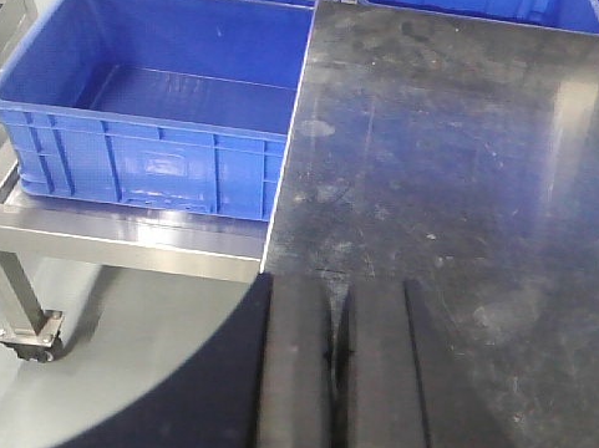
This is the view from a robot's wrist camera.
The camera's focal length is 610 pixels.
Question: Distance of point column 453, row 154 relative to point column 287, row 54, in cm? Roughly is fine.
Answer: 69 cm.

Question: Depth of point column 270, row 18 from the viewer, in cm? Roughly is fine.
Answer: 98 cm.

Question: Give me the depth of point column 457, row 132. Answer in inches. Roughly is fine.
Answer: 16 in.

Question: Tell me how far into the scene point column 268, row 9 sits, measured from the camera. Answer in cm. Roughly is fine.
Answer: 97 cm.

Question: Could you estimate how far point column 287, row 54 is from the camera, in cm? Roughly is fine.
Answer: 103 cm.

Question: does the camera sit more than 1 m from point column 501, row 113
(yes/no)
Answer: No.

